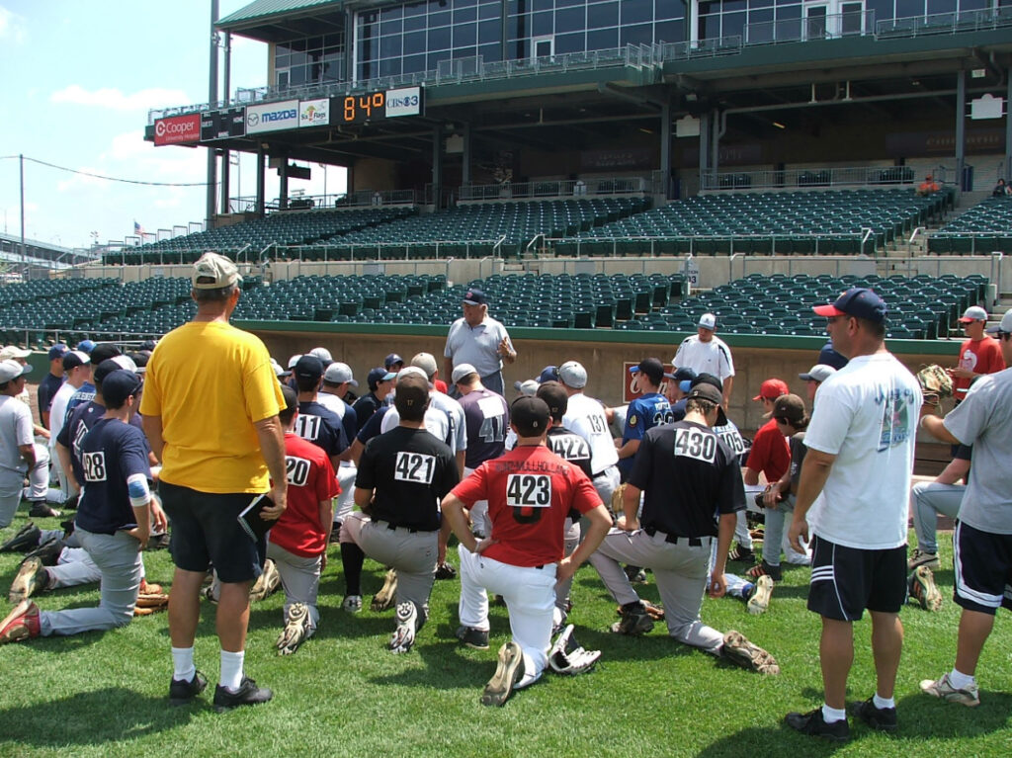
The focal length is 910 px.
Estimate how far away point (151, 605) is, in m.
5.82
